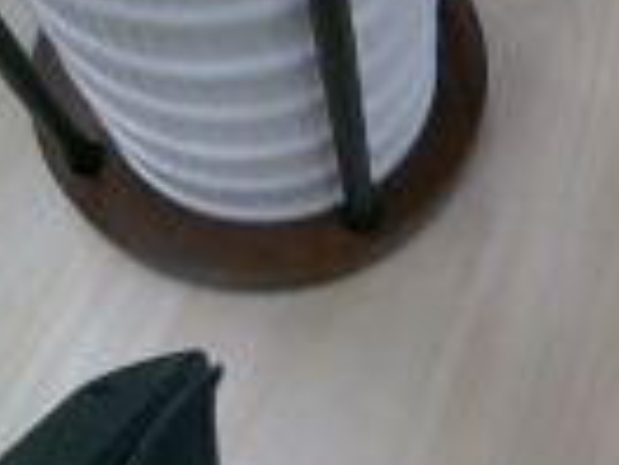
more distant of pixel column 241, row 105 / pixel column 143, row 209 ... Pixel column 143, row 209
pixel column 499, row 30 z distance from camera ... 27 cm
depth order pixel column 152, row 190 vs pixel column 354, row 39 - farther ... Pixel column 152, row 190
depth to pixel column 424, row 307 ... 24 cm
range pixel column 143, row 209 to pixel column 241, row 105 ... 6 cm
pixel column 255, row 410 to pixel column 152, row 190 dist ... 6 cm
